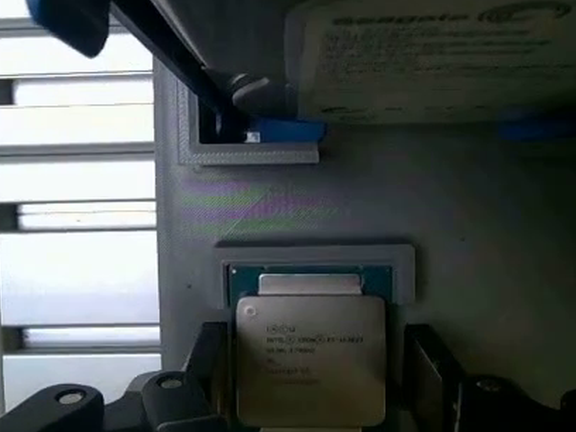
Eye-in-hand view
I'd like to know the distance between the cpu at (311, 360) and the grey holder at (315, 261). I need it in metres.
0.03 metres.
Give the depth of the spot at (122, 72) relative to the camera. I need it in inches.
7 inches.
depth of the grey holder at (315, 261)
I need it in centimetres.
15 centimetres.
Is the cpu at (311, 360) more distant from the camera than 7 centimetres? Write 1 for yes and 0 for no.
1
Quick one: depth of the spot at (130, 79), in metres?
0.17 metres.
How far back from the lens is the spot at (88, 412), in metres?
0.10 metres.
